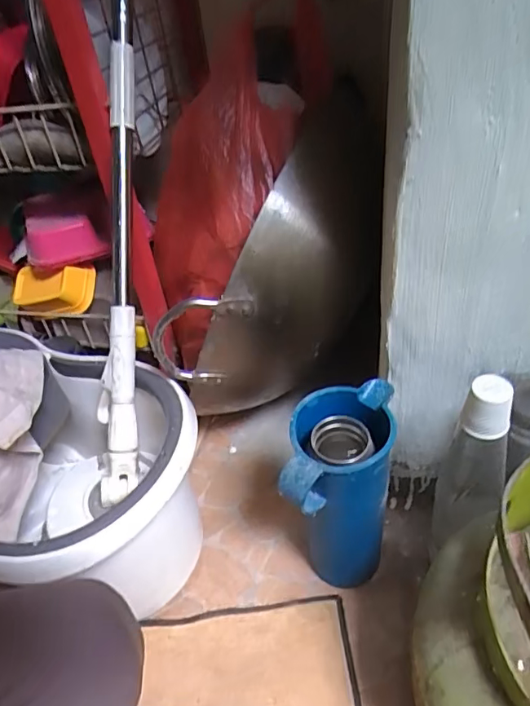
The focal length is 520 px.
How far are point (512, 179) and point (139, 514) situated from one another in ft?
1.32

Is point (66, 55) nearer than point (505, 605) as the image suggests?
No

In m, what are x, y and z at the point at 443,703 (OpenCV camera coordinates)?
(0.121, 0.237, 0.349)

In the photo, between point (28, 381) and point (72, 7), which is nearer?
point (72, 7)

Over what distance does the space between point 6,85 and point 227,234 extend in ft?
1.36

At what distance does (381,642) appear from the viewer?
0.52 meters

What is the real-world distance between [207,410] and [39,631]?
35.7cm

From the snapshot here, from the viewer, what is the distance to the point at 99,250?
724mm

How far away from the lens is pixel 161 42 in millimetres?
790

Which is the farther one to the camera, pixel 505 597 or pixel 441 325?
pixel 441 325

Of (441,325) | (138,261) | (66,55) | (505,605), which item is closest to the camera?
(505,605)

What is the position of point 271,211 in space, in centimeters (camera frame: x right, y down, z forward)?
(0.6, -13.4, 49.1)

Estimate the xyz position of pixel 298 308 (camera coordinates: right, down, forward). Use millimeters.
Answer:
(37, -48, 558)

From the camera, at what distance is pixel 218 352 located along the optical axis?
0.54 metres

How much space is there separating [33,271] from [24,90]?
23.5 cm

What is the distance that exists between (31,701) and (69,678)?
2.2 cm

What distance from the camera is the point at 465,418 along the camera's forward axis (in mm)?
420

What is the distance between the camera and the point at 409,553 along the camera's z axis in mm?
602

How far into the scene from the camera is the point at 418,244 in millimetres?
420

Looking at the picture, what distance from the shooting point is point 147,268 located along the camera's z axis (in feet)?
2.28

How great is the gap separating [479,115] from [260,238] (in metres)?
0.21

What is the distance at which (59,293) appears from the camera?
71.6cm

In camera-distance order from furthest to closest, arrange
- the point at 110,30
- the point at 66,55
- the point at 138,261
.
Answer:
the point at 138,261, the point at 110,30, the point at 66,55
